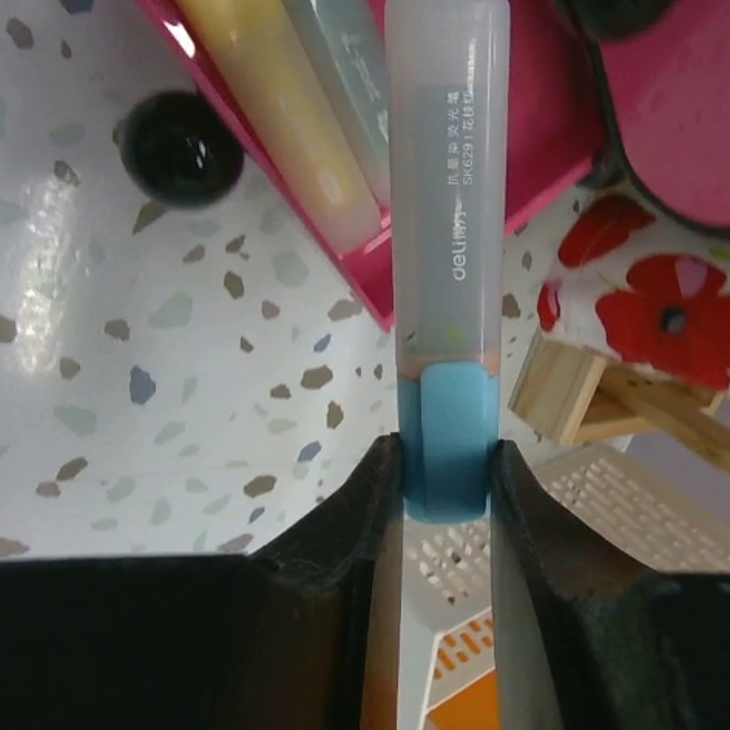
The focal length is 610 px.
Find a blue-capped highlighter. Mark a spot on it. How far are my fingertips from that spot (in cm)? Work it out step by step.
Where the fingertips would meet: at (446, 442), depth ≈ 14.9 cm
Blue-capped highlighter: at (445, 34), depth ≈ 9.7 cm
Forward = object depth - fingertip depth = 9.7 - 14.9 = -5.2 cm
Right of the fingertips ≈ 0.0 cm
Down from the fingertips ≈ -7.2 cm
Straight-line distance = √(forward² + right² + down²) = √((-5.2)² + 0.0² + (-7.2)²) = 8.9 cm
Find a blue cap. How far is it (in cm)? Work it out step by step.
Pixel: (448, 412)
Opposite edges: (403, 442), (496, 442)
Span in pixels = 496 - 403 = 93 px
Actual span ≈ 1.9 cm
Depth = focal length × actual span / span in pixels = 610 × 1.9 / 93 = 12.5 cm
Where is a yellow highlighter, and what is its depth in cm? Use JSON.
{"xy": [243, 27], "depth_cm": 15.2}
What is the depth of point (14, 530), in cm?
26.4
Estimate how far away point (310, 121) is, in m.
0.177
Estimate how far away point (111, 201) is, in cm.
22.7
